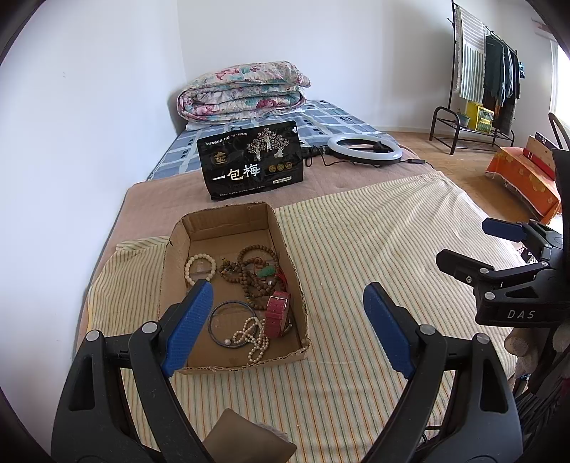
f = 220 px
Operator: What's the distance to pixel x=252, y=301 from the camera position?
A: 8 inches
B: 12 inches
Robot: B
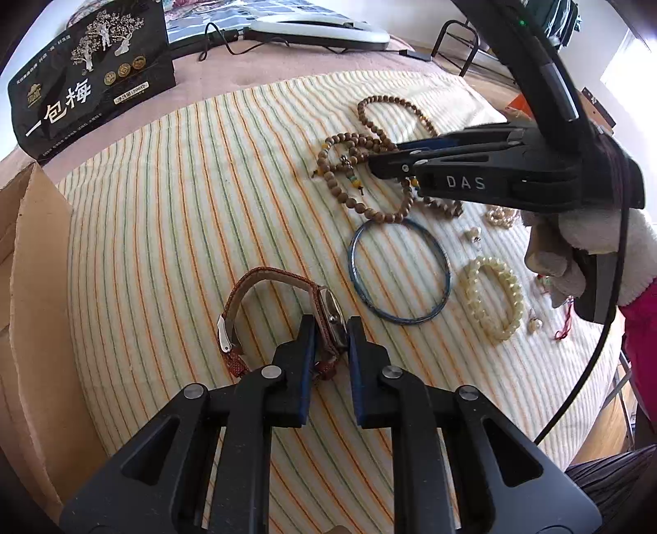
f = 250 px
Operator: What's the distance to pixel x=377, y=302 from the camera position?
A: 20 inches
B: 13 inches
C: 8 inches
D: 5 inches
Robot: D
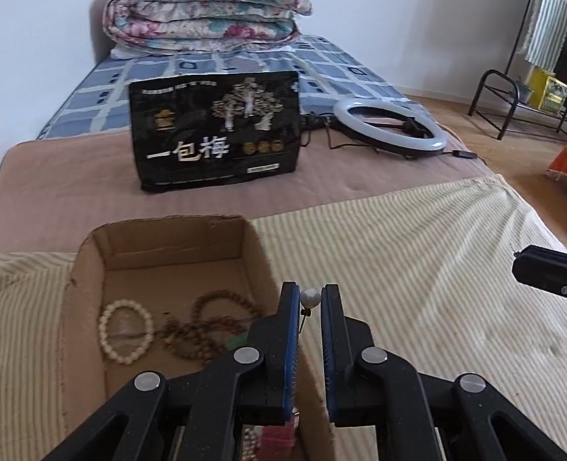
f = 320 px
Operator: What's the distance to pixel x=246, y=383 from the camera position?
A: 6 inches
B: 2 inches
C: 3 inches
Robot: C
